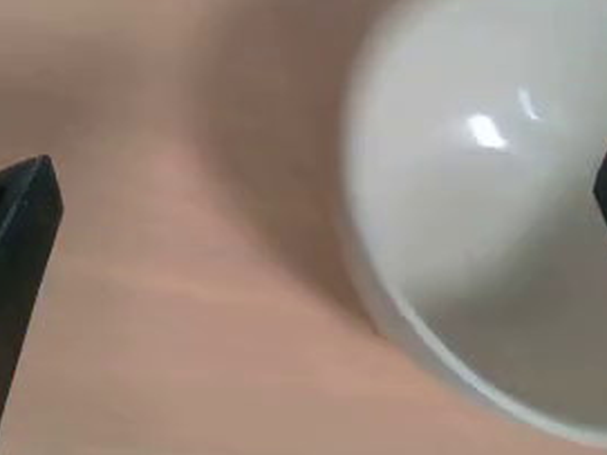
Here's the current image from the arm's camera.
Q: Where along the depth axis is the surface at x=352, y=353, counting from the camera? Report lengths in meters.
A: Approx. 0.214 meters.
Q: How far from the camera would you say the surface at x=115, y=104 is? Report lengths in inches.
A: Approx. 8.7 inches.
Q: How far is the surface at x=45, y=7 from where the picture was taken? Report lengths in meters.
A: Approx. 0.225 meters.
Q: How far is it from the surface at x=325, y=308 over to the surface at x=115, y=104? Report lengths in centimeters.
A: Approx. 8.9 centimeters.
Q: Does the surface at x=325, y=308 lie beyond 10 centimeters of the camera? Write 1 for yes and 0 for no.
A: 1
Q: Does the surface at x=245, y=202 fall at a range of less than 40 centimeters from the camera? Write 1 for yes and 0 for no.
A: 1
